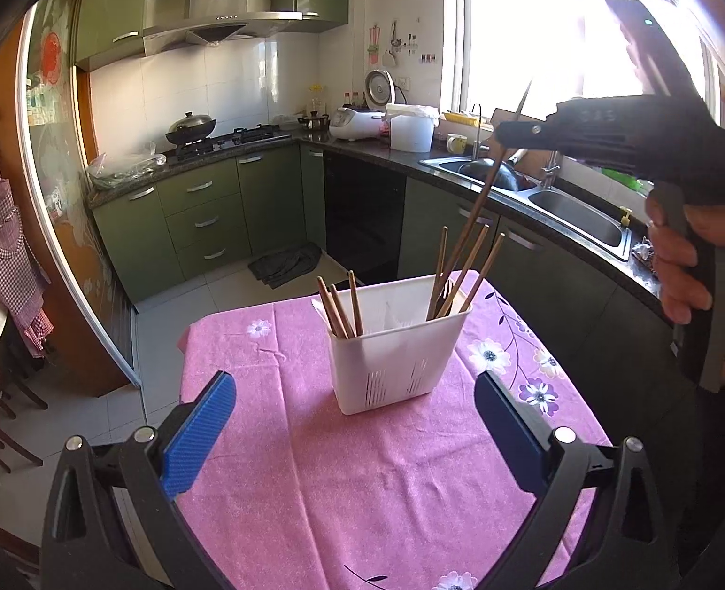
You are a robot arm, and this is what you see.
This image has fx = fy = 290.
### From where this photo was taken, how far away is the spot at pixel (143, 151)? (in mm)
1216

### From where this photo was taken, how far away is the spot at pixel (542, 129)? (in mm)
130

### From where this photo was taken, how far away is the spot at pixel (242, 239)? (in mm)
1668

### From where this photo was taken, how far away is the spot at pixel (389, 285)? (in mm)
300

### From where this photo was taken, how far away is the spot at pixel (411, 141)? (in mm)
1147

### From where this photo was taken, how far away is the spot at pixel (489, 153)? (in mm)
1113

